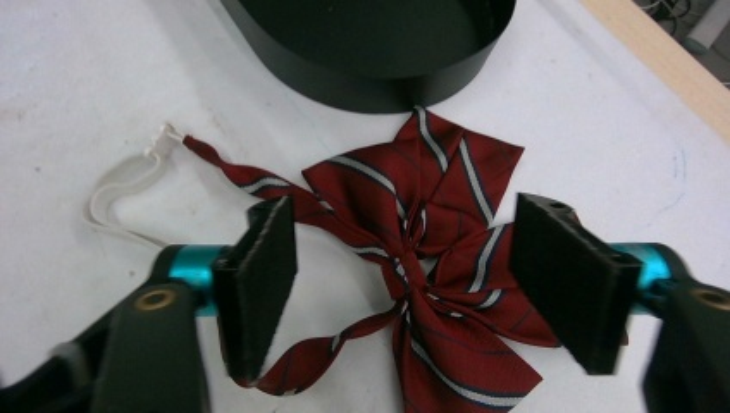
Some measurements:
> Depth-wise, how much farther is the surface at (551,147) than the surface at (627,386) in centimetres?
Approx. 4.2 cm.
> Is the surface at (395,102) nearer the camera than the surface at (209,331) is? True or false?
False.
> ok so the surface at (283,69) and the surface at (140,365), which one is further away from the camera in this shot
The surface at (283,69).
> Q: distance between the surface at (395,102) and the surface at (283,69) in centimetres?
Approx. 5.9 cm.
